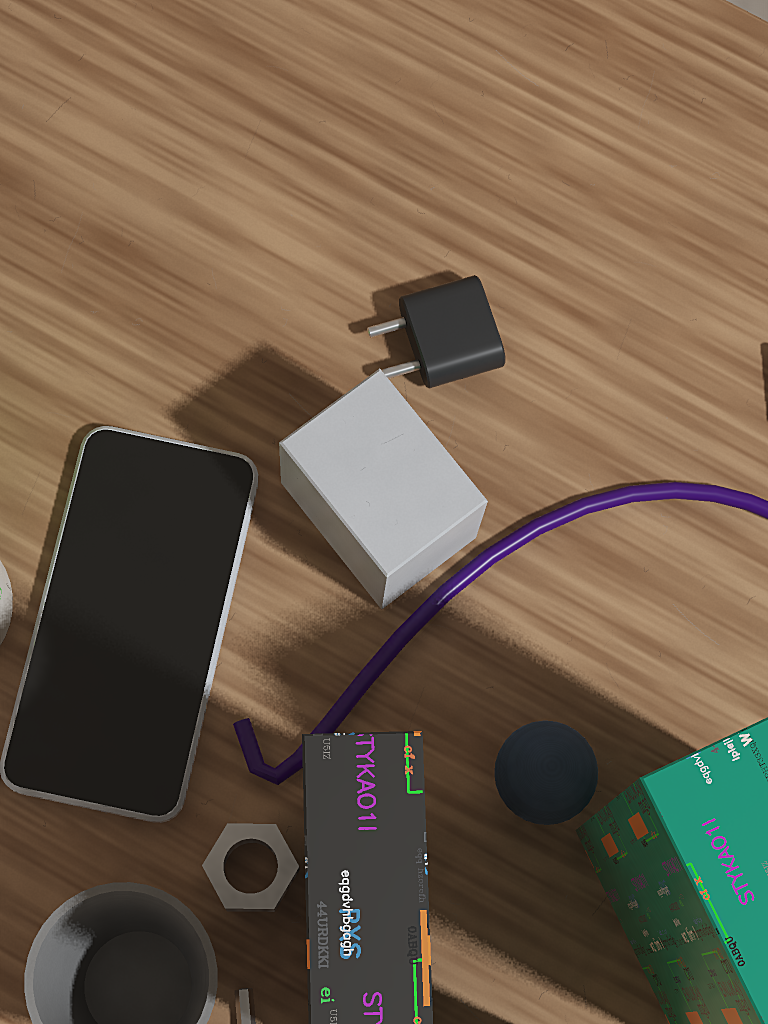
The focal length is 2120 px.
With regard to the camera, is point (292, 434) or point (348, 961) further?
point (292, 434)

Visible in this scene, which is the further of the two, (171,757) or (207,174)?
(207,174)

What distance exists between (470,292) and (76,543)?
0.189 m

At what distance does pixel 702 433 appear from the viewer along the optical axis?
873 millimetres

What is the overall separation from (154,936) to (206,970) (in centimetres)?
7.1

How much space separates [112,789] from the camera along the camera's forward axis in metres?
0.821

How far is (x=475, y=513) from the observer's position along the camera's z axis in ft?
2.643

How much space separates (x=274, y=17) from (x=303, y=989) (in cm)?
40.8

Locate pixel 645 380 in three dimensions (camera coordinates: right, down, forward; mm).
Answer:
(108, -54, 878)

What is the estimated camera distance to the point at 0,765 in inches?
32.42

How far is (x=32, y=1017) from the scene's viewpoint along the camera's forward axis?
731mm

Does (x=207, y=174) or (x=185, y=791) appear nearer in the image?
(x=185, y=791)

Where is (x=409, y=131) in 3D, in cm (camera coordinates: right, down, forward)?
(1.1, -16.2, 90.2)

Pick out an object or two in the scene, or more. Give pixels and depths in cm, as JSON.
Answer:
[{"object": "ball", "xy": [546, 772], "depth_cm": 79.7}, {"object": "nut", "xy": [237, 839], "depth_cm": 80.9}]

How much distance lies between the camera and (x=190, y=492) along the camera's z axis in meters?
0.851

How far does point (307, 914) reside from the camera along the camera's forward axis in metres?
0.646

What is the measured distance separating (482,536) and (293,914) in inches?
6.63

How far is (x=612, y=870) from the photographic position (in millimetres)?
789
